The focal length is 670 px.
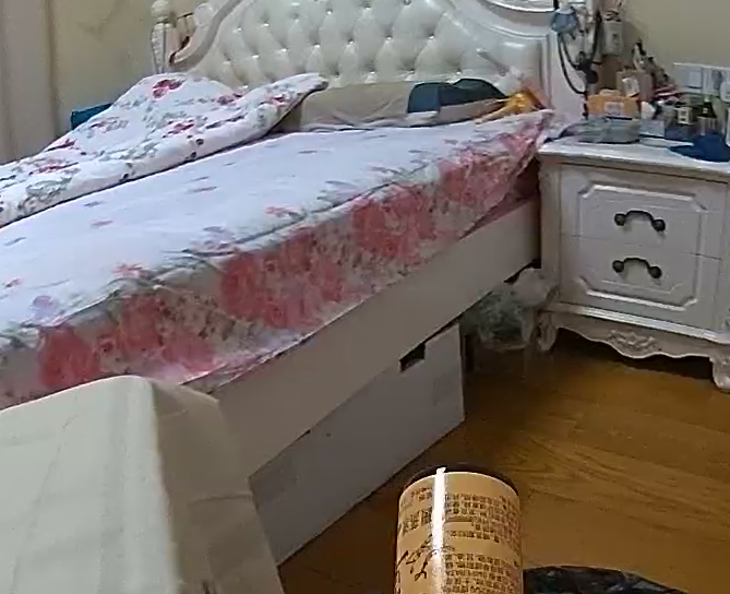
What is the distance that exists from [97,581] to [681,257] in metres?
1.467

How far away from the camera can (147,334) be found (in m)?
0.779

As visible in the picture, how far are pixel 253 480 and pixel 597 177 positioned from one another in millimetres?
1024

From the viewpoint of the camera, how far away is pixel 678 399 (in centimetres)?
144.6

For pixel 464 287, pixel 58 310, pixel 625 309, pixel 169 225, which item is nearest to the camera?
pixel 58 310

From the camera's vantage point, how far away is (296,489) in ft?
3.596

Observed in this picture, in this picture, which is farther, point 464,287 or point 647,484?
point 464,287

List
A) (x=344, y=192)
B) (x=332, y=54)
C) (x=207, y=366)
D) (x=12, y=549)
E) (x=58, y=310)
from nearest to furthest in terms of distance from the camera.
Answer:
(x=12, y=549)
(x=58, y=310)
(x=207, y=366)
(x=344, y=192)
(x=332, y=54)

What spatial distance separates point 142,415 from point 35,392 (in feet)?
1.174

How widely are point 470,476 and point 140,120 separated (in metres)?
2.408

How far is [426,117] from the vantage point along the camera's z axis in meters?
1.650

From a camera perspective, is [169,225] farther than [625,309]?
No

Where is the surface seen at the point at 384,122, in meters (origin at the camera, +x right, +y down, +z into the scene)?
(0.041, -0.461, 1.738)

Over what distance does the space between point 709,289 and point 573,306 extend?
34.6 cm

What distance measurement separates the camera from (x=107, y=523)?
28.7cm

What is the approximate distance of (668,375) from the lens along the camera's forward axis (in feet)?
5.064

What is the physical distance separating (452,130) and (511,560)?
1542 mm

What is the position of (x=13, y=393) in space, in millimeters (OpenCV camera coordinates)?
(-372, 81, 636)

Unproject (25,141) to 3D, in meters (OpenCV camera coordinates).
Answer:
(-1.588, -0.798, 2.830)

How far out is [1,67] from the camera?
2.646 metres

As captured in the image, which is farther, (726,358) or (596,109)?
(596,109)

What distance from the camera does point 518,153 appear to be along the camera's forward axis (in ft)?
4.906

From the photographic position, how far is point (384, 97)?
70.06 inches
